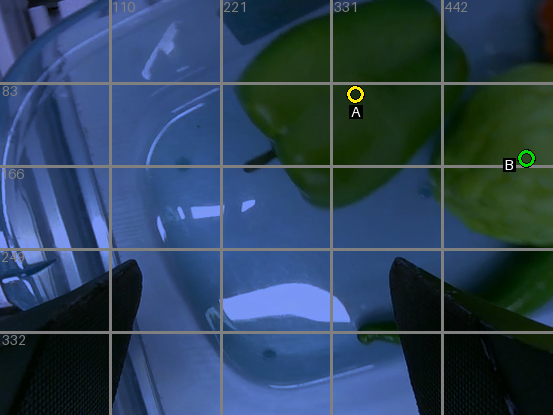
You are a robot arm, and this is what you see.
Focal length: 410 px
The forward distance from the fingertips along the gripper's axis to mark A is 50 mm.
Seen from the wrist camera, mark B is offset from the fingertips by 101 mm to the right.
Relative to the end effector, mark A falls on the right.
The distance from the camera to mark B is 155 mm.
